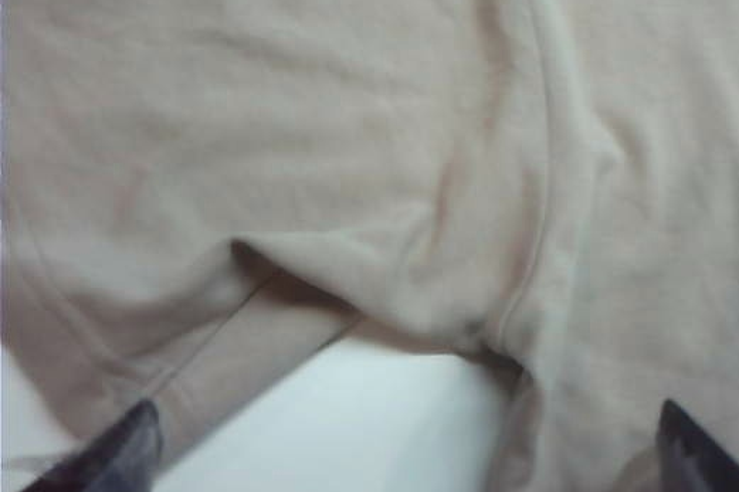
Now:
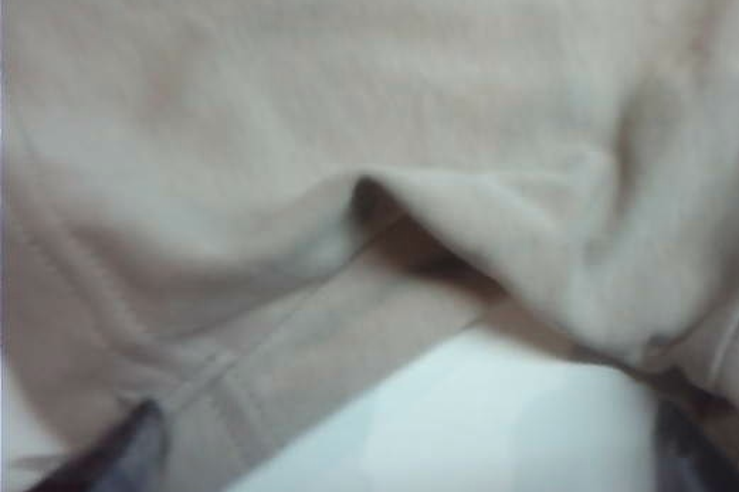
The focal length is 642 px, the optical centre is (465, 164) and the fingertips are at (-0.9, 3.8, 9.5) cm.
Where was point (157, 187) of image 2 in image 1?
[120, 268]
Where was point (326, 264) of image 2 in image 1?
[223, 300]
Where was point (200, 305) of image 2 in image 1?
[143, 332]
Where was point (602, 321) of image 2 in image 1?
[428, 319]
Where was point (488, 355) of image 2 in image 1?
[356, 356]
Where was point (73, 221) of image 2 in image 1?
[67, 293]
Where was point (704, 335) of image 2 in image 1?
[495, 315]
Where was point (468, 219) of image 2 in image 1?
[307, 257]
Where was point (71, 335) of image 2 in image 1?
[71, 362]
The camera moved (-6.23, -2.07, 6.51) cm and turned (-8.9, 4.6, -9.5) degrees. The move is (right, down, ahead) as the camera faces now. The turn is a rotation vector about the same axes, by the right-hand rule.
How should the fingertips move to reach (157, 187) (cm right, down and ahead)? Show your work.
Match in image 1: (120, 268)
Lens distortion: small
Corrected for the turn = (120, 268) rotated by (8.9, -4.6, 9.5) degrees = (48, 105)
Disparity in x = 48 - 157 = -109 px
Pixels from centre = 48 - 465 = -417 px
Depth = (focal length × move right - pixels from centre × move ahead) / disparity = (642 × (-6.23) - (-417) × 6.51) / (-109) = (-3999.66 - (-2714.67)) / (-109) = -1284.99 / (-109) = 11.8 cm
Right of the camera = (x - centre x) × depth / focal length = (157 - 465) × 11.8 / 642 = -5.7 cm
Down from the camera = (y - centre y) × depth / focal length = (187 - 164) × 11.8 / 642 = 0.4 cm
Offset = (right, down, depth) - fingertips = (-5.7, 0.4, 11.8) - (-0.9, 3.8, 9.5) = (-4.8, -3.4, 2.3) cm
Between the fingers? no
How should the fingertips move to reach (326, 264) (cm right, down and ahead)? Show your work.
Match in image 1: (223, 300)
Lens distortion: small
Corrected for the turn = (223, 300) rotated by (8.9, -4.6, 9.5) degrees = (155, 155)
Disparity in x = 155 - 326 = -171 px
Pixels from centre = 155 - 465 = -310 px
Depth = (focal length × move right - pixels from centre × move ahead) / disparity = (642 × (-6.23) - (-310) × 6.51) / (-171) = (-3999.66 - (-2018.1)) / (-171) = -1981.56 / (-171) = 11.6 cm
Right of the camera = (x - centre x) × depth / focal length = (326 - 465) × 11.6 / 642 = -2.5 cm
Down from the camera = (y - centre y) × depth / focal length = (264 - 164) × 11.6 / 642 = 1.8 cm
Offset = (right, down, depth) - fingertips = (-2.5, 1.8, 11.6) - (-0.9, 3.8, 9.5) = (-1.6, -2.0, 2.1) cm
Between the fingers? no
